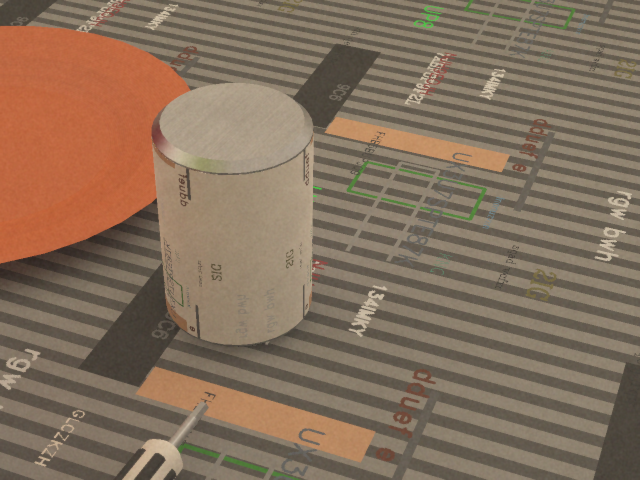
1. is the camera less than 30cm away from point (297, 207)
no
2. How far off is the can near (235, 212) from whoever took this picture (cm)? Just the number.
53.7
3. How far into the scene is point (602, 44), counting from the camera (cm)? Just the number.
83.8
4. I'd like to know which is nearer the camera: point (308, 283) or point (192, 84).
point (308, 283)
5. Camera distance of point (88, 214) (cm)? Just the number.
65.4
